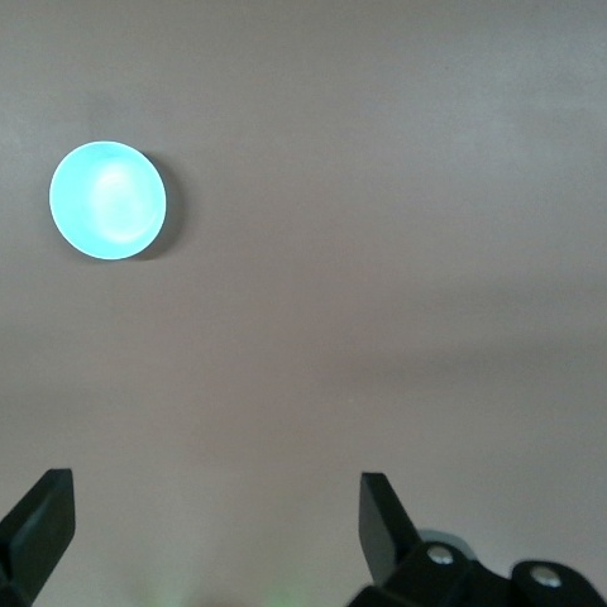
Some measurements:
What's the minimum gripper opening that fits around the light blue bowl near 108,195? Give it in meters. roughly 0.118 m
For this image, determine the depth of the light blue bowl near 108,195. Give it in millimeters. The light blue bowl near 108,195 sits about 538 mm away.
